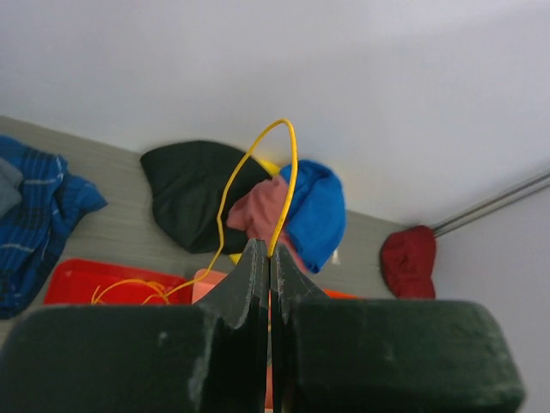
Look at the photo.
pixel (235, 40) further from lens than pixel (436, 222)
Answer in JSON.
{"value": false}
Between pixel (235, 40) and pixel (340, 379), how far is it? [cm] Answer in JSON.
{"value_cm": 48.9}
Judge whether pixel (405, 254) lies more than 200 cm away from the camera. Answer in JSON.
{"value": false}
